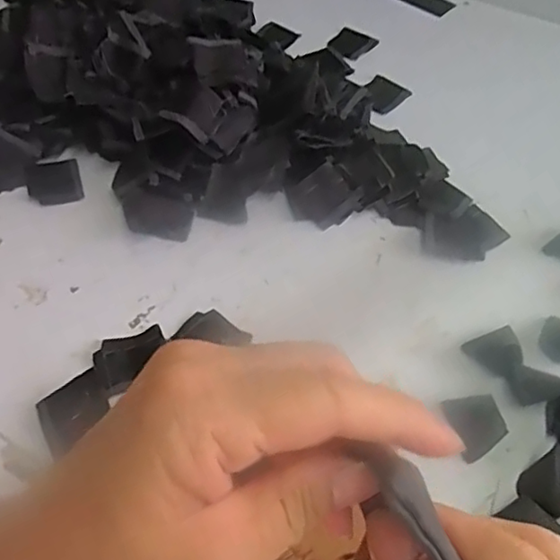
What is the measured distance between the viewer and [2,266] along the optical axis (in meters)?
0.49

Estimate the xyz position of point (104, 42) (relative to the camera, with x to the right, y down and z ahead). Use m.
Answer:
(-0.162, -0.219, 0.549)

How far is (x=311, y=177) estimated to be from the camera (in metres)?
0.54

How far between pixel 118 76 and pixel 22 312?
0.24 metres

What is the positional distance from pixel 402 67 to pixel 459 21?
14.1 centimetres

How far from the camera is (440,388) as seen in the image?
0.44 metres

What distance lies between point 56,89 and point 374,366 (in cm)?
39.0

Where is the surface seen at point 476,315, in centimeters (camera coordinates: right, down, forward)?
(16.0, 2.9, 48.2)

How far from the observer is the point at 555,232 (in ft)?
1.77

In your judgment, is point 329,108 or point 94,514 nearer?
point 94,514

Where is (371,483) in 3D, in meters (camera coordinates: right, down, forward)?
(0.025, 0.057, 0.166)

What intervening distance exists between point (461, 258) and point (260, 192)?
0.615ft

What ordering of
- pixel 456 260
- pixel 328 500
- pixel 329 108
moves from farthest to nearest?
pixel 329 108
pixel 456 260
pixel 328 500

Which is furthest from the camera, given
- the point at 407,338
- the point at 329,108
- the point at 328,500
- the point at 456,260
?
the point at 329,108

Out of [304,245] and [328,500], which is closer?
[328,500]

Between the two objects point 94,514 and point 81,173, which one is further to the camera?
point 81,173

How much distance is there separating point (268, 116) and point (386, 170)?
0.13 meters

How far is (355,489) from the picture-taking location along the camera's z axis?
0.539ft

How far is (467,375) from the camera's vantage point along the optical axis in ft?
1.48

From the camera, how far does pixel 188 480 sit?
13.8cm

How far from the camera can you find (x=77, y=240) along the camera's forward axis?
51.1 cm

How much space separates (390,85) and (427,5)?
20.5cm

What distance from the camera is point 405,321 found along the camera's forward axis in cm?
47.8
